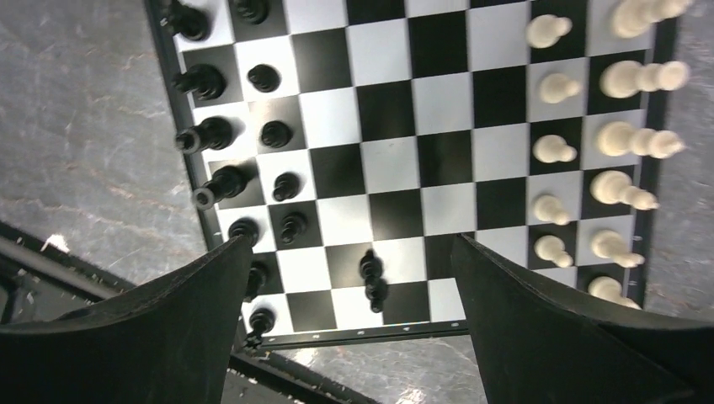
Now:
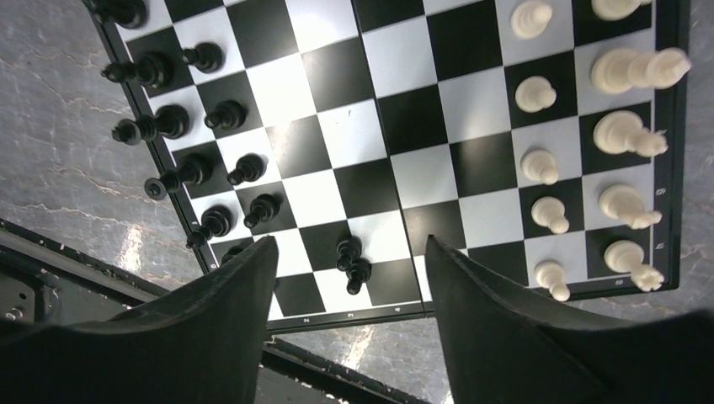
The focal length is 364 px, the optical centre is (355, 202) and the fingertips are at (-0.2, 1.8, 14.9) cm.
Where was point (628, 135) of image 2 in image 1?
[626, 191]
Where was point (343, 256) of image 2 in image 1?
[370, 275]
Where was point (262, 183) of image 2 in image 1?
[296, 200]
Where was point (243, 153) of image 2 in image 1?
[283, 171]
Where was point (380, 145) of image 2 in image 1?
[413, 177]
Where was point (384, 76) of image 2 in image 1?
[427, 117]
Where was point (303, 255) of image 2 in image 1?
[325, 272]
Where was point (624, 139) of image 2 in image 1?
[619, 193]
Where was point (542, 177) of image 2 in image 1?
[555, 217]
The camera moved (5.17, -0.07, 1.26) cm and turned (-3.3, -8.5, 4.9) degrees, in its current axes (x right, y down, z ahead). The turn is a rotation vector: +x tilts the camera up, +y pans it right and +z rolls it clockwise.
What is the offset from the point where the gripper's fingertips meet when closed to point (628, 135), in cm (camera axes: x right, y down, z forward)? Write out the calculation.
Same point in image 1: (626, 191)
Lens distortion: small
Without the rotation = (626, 191) rotated by (3.3, 8.5, -4.9) degrees = (720, 138)
Parallax in x = 720 - 628 = 92 px
Pixels from centre = 720 - 355 = 365 px
Depth = (focal length × move right - pixels from centre × move ahead) / parallax = (364 × 5.17 - 365 × 1.26) / 92 = (1881.88 - 459.9) / 92 = 1421.98 / 92 = 15.5 cm
Right of the camera ≈ 11.8 cm
Down from the camera ≈ -2.9 cm
From the fingertips = (right, down, depth) - fingertips = (11.8, -2.9, 15.5) - (-0.2, 1.8, 14.9) = (12.0, -4.7, 0.6) cm
If I closed now, would that point be between the fingertips? no
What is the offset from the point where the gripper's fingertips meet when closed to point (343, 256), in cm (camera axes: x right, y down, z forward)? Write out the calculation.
Same point in image 1: (370, 275)
Lens distortion: small
Without the rotation = (370, 275) rotated by (3.3, 8.5, -4.9) degrees = (430, 251)
Parallax in x = 430 - 343 = 87 px
Pixels from centre = 430 - 355 = 75 px
Depth = (focal length × move right - pixels from centre × move ahead) / parallax = (364 × 5.17 - 75 × 1.26) / 87 = (1881.88 - 94.5) / 87 = 1787.38 / 87 = 20.5 cm
Right of the camera = (x - centre x) × depth / focal length = (343 - 355) × 20.5 / 364 = -0.7 cm
Down from the camera = (y - centre y) × depth / focal length = (256 - 202) × 20.5 / 364 = 3.0 cm
From the fingertips = (right, down, depth) - fingertips = (-0.7, 3.0, 20.5) - (-0.2, 1.8, 14.9) = (-0.5, 1.2, 5.6) cm
If I closed now, would that point be between the fingertips? no
